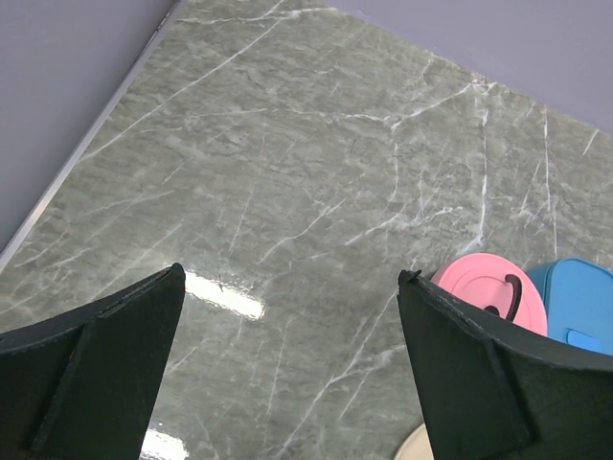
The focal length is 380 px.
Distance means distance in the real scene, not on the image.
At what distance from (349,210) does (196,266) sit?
186mm

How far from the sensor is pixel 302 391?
378 mm

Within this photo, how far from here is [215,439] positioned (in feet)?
1.152

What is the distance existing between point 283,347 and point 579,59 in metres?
0.540

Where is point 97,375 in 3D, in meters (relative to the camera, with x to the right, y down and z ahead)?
(-0.050, 0.034, 0.089)

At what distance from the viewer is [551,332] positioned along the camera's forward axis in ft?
1.297

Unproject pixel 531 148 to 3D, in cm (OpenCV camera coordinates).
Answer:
(32.5, -12.1, 53.4)

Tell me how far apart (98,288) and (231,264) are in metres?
0.133

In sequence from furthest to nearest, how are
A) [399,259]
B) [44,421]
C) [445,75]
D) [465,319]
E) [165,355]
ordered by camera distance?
[445,75]
[399,259]
[165,355]
[465,319]
[44,421]

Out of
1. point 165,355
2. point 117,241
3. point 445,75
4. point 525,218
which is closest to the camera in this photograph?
point 165,355

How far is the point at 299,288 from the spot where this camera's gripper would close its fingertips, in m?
0.264

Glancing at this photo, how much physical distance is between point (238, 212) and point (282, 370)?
0.176m

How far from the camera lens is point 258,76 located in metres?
0.483

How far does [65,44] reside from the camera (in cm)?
36.8

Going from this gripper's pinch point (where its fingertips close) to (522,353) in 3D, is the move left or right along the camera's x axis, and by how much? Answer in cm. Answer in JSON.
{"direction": "right", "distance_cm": 4.7}

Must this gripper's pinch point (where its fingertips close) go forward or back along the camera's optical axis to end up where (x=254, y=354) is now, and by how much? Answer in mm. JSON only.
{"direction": "forward", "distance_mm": 231}

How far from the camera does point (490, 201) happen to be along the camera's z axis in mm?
492

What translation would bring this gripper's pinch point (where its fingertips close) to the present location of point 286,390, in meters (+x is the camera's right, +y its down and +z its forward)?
(-0.012, 0.141, 0.227)

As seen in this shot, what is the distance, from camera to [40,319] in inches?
13.92

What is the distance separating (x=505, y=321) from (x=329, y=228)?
0.347 meters

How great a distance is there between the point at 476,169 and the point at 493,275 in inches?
7.49

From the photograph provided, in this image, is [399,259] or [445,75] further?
[445,75]

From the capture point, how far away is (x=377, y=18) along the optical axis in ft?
1.793

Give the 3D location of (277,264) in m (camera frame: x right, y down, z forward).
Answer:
(-0.031, 0.035, 0.413)

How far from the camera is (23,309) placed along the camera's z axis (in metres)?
0.353

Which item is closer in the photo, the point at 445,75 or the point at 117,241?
the point at 117,241
